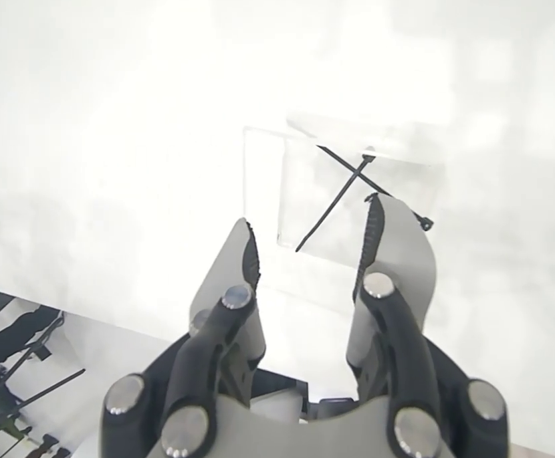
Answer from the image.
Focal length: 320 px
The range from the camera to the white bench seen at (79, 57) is 0.224 meters.
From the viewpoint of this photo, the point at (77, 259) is 0.349 meters away.
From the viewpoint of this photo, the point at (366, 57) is 0.139 meters away.
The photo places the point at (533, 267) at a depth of 0.140 meters.
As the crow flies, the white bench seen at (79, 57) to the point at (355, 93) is 0.198 meters.
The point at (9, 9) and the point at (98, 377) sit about 2.918 meters from each other.
